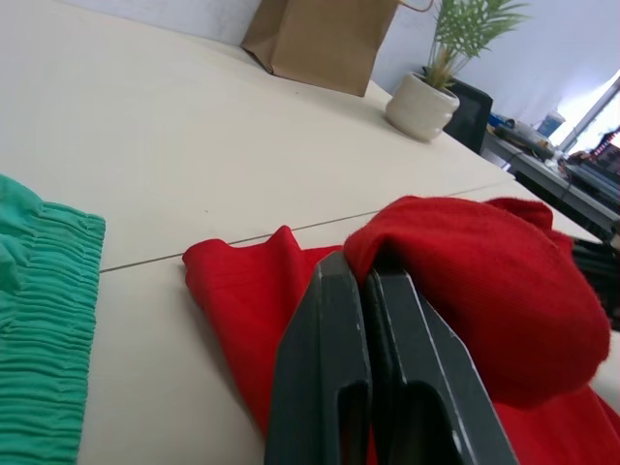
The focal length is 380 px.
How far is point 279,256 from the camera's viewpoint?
8.07 inches

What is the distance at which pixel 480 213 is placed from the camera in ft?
0.306

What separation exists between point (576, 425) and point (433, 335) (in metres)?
0.207

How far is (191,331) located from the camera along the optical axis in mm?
165

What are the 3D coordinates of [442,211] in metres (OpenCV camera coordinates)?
(0.033, -0.005, 0.096)

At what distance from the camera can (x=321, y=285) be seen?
0.229 feet

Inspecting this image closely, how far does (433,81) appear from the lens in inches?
24.04

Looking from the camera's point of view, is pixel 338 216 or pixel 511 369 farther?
pixel 338 216

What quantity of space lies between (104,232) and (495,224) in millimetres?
165

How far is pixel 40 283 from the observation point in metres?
0.142

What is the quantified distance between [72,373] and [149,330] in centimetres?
3.3

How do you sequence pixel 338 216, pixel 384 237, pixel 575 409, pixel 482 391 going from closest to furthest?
pixel 482 391
pixel 384 237
pixel 575 409
pixel 338 216

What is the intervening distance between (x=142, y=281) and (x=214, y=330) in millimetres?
40

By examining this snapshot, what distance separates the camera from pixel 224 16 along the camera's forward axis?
0.550m

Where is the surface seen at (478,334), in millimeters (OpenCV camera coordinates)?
(35, 21, 78)

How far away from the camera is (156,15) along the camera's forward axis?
19.42 inches

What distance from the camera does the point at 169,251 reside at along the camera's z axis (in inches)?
7.81

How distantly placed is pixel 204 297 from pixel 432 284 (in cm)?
12.3

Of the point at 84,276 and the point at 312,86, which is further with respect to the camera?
the point at 312,86

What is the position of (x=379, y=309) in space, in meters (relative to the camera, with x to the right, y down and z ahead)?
(0.012, 0.013, 0.066)

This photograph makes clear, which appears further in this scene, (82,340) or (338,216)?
(338,216)

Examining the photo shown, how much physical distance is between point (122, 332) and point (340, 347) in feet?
0.397

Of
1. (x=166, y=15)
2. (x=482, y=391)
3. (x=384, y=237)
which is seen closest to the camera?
(x=482, y=391)
